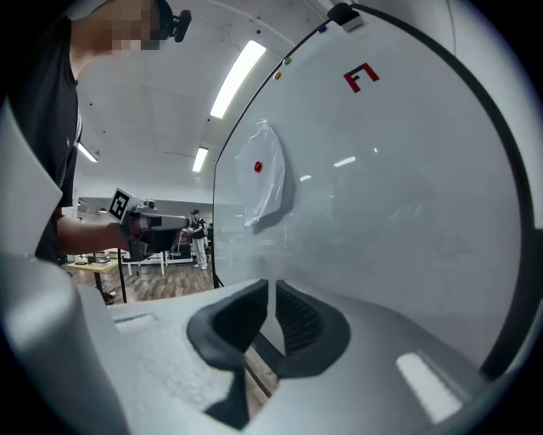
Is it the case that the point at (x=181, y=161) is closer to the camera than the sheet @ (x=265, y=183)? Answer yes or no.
no
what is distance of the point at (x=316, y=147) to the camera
The point at (x=316, y=147) sits about 19.7 centimeters away.
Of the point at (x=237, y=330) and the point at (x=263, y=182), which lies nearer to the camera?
The point at (x=237, y=330) sits closer.
